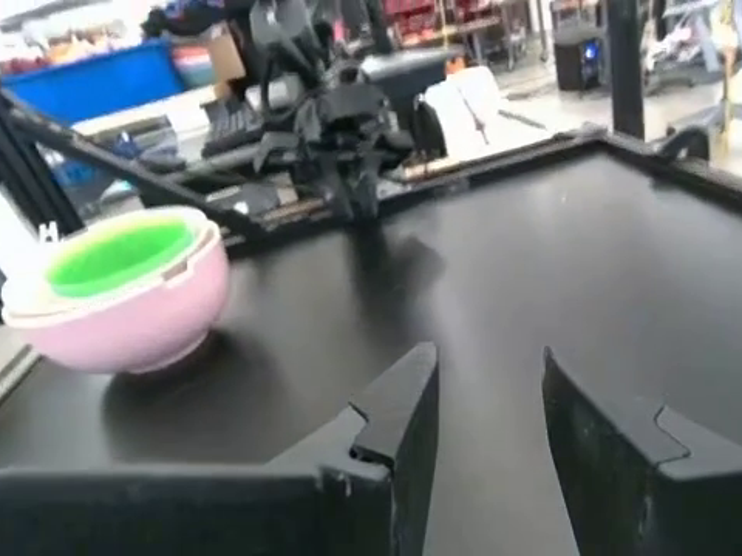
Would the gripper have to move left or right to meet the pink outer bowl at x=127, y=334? left
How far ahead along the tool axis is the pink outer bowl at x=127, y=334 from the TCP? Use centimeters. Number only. 27.9
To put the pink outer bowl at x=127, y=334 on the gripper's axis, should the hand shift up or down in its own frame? down
